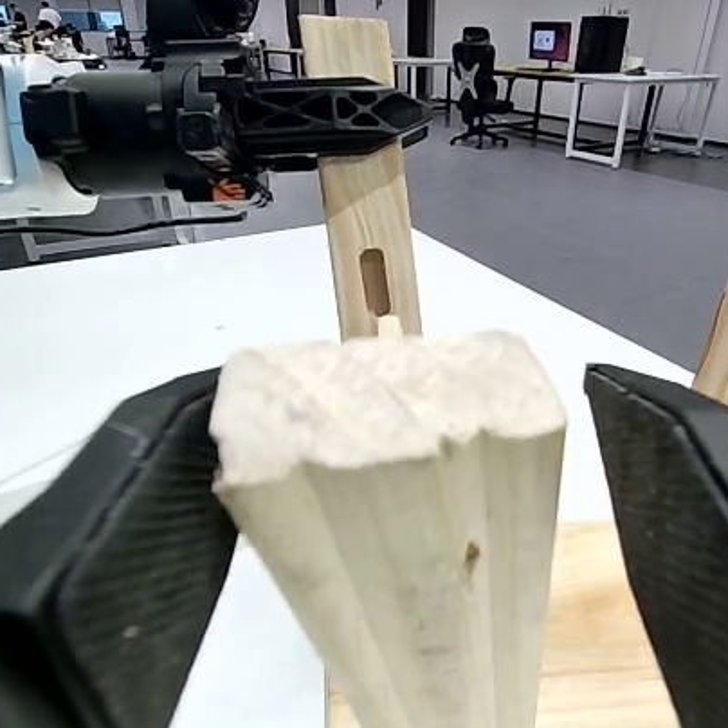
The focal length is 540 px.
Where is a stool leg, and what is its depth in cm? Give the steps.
Pixel: (427, 575)
Edges: (230, 515), (553, 543)
Apparent size = √((553 − 230)² + (543 − 515)²) = 324 px
True size ≈ 5.1 cm
Distance = focal length × true size / apparent size = 540 × 5.1 / 324 = 8.5 cm
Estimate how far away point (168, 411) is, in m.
0.072
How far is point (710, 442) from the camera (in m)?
0.067
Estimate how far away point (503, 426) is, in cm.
7.7
